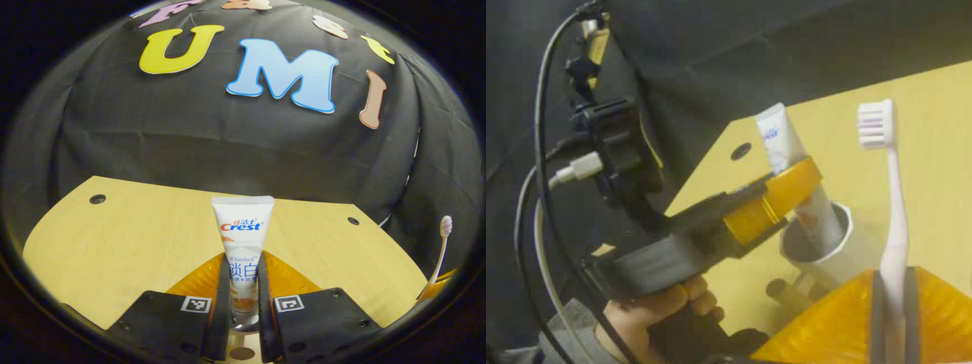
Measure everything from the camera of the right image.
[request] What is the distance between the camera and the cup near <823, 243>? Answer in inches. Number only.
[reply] 11
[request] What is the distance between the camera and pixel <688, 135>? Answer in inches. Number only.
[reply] 43
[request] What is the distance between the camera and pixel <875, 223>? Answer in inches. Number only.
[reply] 14
